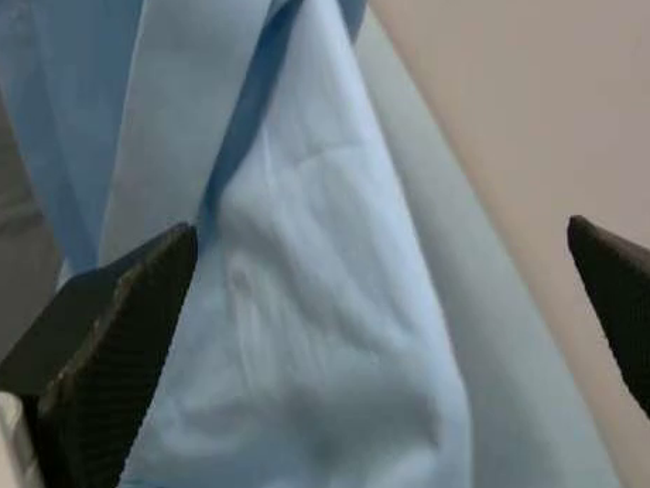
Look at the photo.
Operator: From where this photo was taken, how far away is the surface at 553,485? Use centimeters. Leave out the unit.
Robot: 64.4
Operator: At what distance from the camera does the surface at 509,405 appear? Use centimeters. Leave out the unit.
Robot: 68.4
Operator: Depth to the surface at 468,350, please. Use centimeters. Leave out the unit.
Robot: 71.9
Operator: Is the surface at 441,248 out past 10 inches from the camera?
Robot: Yep.
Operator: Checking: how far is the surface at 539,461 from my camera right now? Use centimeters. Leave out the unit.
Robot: 65.6
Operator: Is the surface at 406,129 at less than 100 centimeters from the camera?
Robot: Yep.
